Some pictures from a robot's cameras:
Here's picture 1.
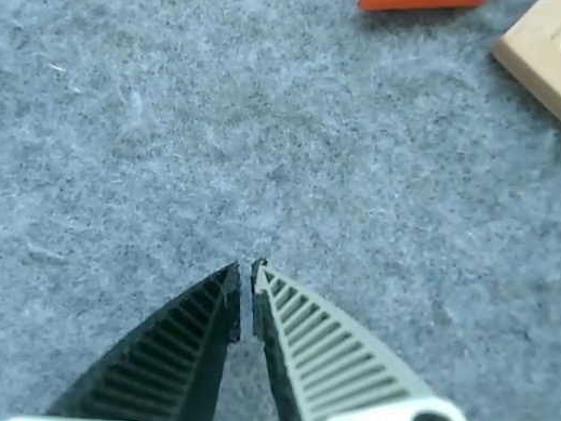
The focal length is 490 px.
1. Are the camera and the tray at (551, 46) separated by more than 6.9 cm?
yes
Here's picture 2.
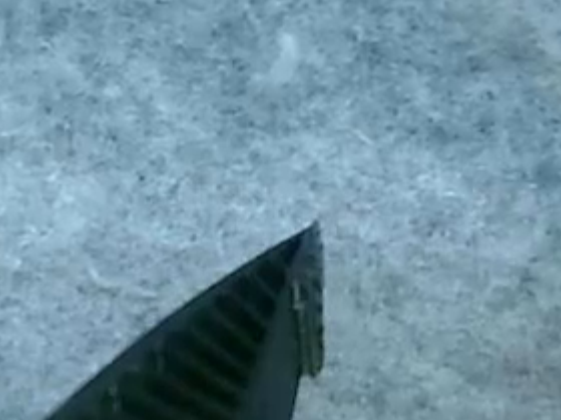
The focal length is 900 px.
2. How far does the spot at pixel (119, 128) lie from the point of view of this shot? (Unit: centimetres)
Roughly 14 cm from the viewpoint.
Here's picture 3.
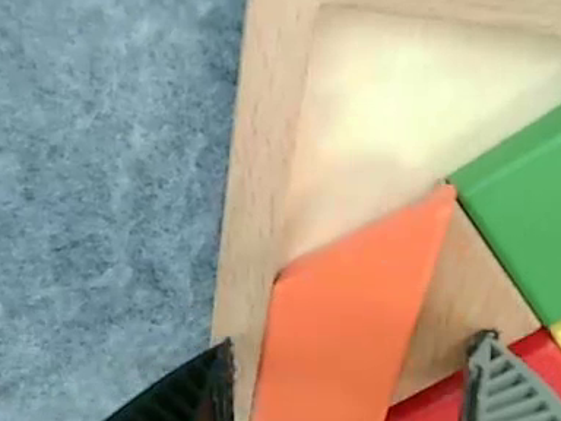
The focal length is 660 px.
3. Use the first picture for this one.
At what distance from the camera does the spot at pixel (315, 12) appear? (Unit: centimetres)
It's roughly 14 cm from the lens.
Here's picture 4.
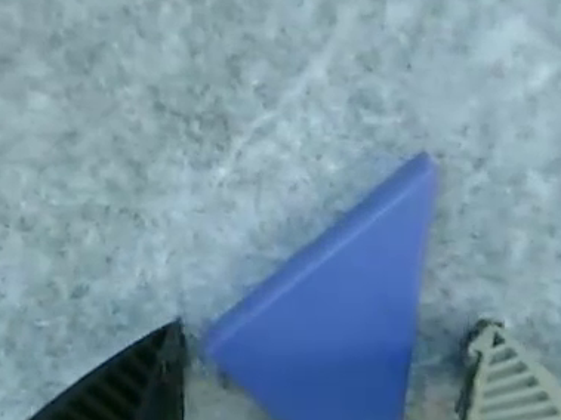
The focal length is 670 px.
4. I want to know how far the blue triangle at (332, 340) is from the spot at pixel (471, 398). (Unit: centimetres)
My estimate is 2 cm.
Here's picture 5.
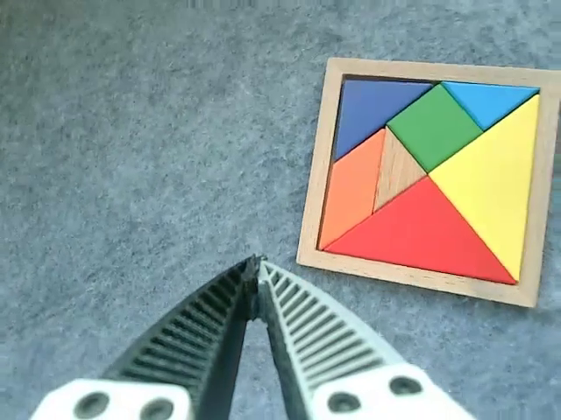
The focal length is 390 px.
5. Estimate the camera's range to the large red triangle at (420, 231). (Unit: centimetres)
21 cm from the camera.
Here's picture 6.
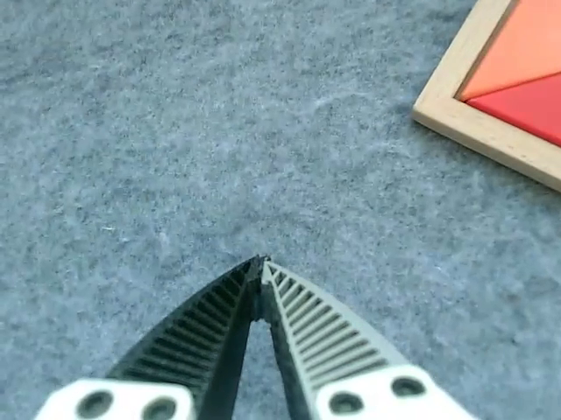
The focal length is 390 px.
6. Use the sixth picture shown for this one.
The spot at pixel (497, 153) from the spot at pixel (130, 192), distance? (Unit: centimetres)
Just about 13 cm.
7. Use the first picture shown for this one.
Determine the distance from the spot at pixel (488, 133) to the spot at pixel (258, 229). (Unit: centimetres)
That's roughly 7 cm.
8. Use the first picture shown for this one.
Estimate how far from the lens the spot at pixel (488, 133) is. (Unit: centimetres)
Around 14 cm.
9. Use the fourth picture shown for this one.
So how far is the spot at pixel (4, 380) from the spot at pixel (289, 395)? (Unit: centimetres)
About 5 cm, straight-line.
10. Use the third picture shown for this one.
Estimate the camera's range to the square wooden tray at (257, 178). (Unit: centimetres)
It's about 11 cm away.
